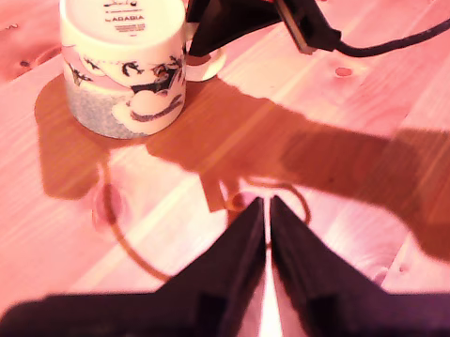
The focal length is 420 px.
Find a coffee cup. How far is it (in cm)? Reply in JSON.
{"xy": [124, 55], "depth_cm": 24.0}
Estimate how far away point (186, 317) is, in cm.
5.4
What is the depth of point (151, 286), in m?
0.244
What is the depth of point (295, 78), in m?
0.361
